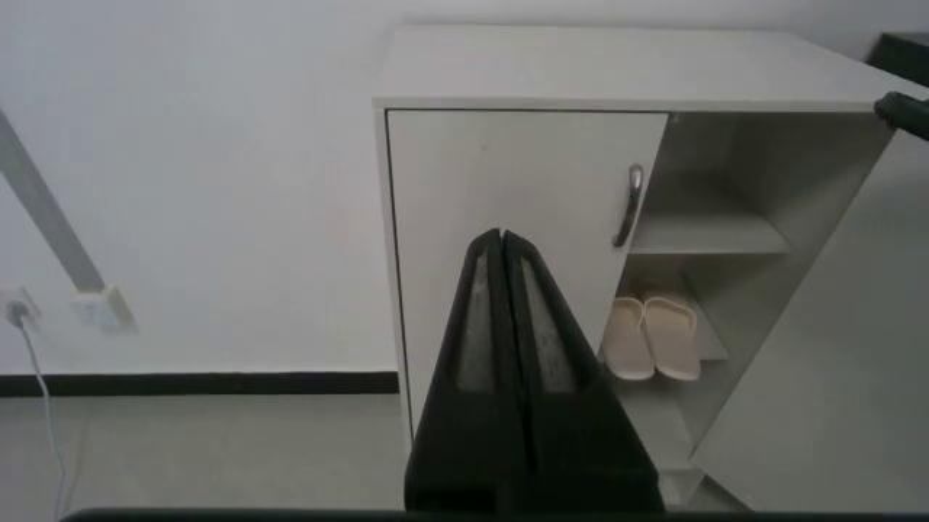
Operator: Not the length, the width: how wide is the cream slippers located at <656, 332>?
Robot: Around 0.072 m
